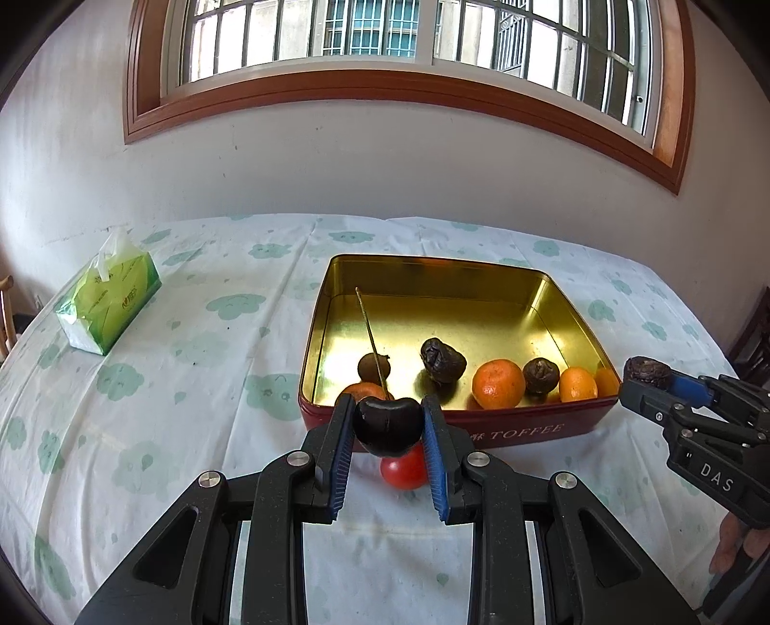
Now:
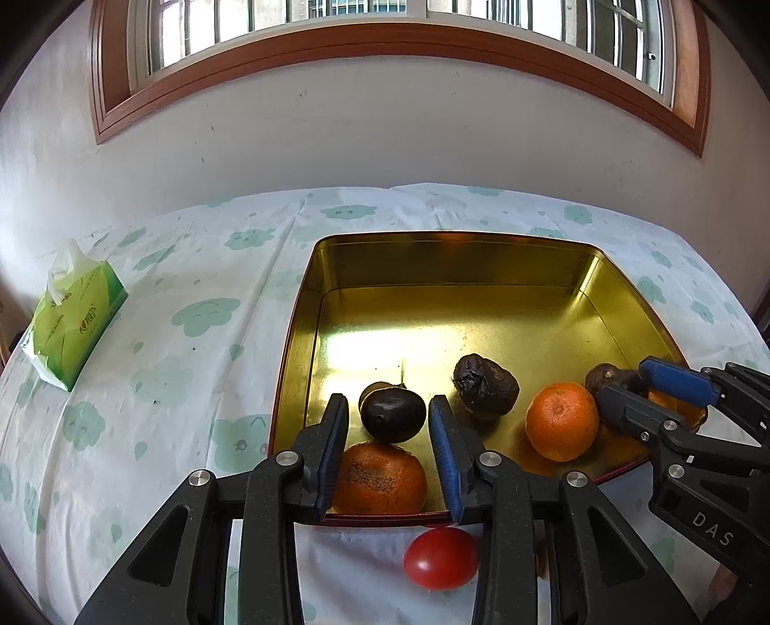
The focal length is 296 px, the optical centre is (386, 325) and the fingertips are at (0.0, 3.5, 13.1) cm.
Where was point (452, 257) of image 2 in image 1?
[432, 277]
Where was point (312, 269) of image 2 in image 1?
[327, 280]
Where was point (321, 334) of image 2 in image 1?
[329, 324]
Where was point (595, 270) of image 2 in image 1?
[542, 290]
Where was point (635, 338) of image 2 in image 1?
[571, 342]
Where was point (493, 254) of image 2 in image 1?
[464, 276]
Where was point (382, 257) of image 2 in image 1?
[377, 273]
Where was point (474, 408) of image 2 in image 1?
[434, 374]
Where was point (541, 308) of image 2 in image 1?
[500, 317]
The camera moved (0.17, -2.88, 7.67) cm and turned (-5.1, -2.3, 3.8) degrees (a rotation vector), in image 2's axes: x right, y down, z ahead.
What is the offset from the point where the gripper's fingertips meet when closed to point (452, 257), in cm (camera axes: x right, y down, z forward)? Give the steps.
In image 1: (432, 277)
Lens distortion: too large to triangulate
Depth ≈ 21.8 cm
Right of the camera ≈ 5.0 cm
Down from the camera ≈ -5.2 cm
From the fingertips = (right, down, depth) - fingertips = (5.0, -5.2, 21.8) - (0.0, 3.5, 13.1) = (5.0, -8.7, 8.7) cm
Between the fingers? no
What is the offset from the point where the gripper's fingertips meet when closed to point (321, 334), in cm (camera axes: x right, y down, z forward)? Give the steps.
In image 1: (329, 324)
Lens distortion: small
With the camera's turn undone = (329, 324) rotated by (5.1, 2.3, -3.8) degrees = (340, 301)
Disparity in y = 301 - 334 = -33 px
Pixels from centre = 301 - 325 = -24 px
Depth = (focal length * move down - pixels from centre * move ahead) / disparity = (296 * (-2.88) - (-24) * 7.67) / (-33) = (-852.48 - (-184.08)) / (-33) = -668.4 / (-33) = 20.3 cm
Right of the camera ≈ -4.6 cm
Down from the camera ≈ 0.6 cm
From the fingertips = (right, down, depth) - fingertips = (-4.6, 0.6, 20.3) - (0.0, 3.5, 13.1) = (-4.6, -2.9, 7.2) cm
Between the fingers? no
